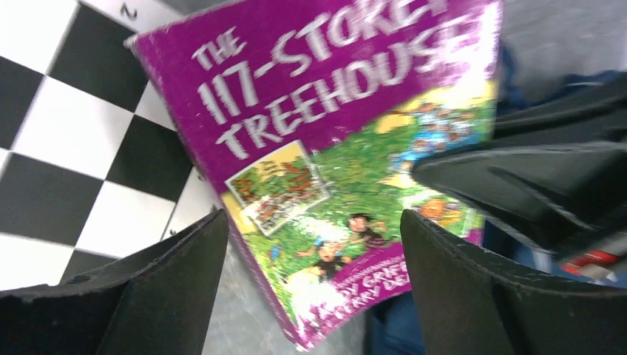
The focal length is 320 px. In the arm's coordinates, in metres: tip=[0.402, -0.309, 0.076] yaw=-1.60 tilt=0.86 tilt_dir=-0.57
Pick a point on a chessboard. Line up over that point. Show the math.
Chessboard: pixel (103, 188)
Where the gripper would land: (299, 210)
Gap right in the image: about -0.084 m
Gap up in the image: about 0.012 m
Image right, in the arm's axes = (cos(yaw), sin(yaw)) = (cos(-1.60), sin(-1.60)) = (-0.029, -1.000)
Image up, in the arm's axes = (-sin(yaw), cos(yaw)) = (1.000, -0.029)
Move = gap right * image right + gap up * image up = -0.084 * (-0.029, -1.000) + 0.012 * (1.000, -0.029) = (0.014, 0.084) m
New position = tip + move = (0.402, -0.309) + (0.014, 0.084) = (0.416, -0.225) m
Length of the move = sqrt(0.014^2 + 0.084^2) = 0.085 m
Lined up before moving (within 0.02 m)? 0.085 >= 0.02, so no
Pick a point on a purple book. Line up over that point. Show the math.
Purple book: pixel (319, 92)
Where the gripper would land: (299, 210)
Gap right in the image: about 0.000 m
Gap up in the image: about 0.056 m
Image right, in the arm's axes = (cos(yaw), sin(yaw)) = (cos(-1.60), sin(-1.60)) = (-0.029, -1.000)
Image up, in the arm's axes = (-sin(yaw), cos(yaw)) = (1.000, -0.029)
Move = gap right * image right + gap up * image up = 0.000 * (-0.029, -1.000) + 0.056 * (1.000, -0.029) = (0.056, -0.002) m
New position = tip + move = (0.402, -0.309) + (0.056, -0.002) = (0.458, -0.311) m
Length of the move = sqrt(0.056^2 + (-0.002)^2) = 0.056 m
Lined up before moving (within 0.02 m)? 0.056 >= 0.02, so no
